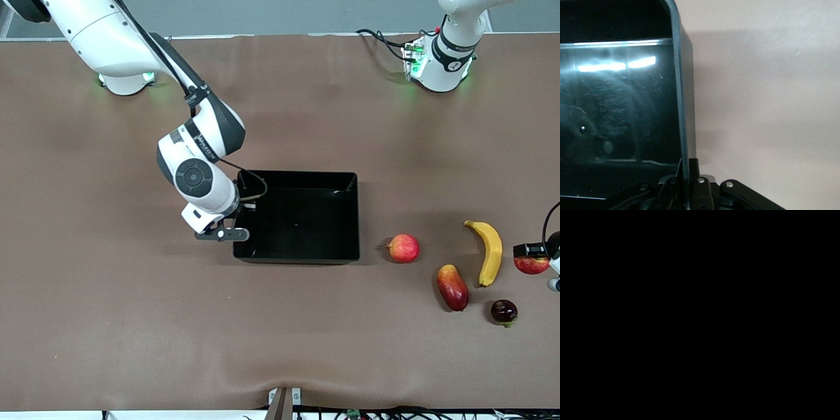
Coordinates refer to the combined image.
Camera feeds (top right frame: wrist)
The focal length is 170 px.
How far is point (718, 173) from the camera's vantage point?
25.6cm

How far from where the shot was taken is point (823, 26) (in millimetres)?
189

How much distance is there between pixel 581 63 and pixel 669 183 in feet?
0.590

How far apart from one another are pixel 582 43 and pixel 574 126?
0.112 metres

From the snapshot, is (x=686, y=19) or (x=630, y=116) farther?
(x=630, y=116)

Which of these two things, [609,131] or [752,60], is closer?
[752,60]

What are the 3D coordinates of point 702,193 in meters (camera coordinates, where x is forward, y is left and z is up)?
(0.097, -0.001, -0.051)

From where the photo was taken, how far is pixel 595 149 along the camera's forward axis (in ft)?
0.769

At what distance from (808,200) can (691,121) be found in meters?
0.244

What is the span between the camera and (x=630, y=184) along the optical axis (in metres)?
0.223

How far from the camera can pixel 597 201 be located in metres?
0.217

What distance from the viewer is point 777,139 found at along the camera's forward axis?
0.232 metres

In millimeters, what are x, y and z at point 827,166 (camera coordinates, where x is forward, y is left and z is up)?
(237, -179, -85)

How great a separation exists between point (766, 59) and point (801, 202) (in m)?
0.225

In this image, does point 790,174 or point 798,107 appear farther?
point 790,174

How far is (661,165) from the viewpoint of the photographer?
0.231m

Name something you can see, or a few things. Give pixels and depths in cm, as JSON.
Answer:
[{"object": "glossy black box", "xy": [621, 109], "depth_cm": 21.7}]

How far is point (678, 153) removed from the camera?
224 mm
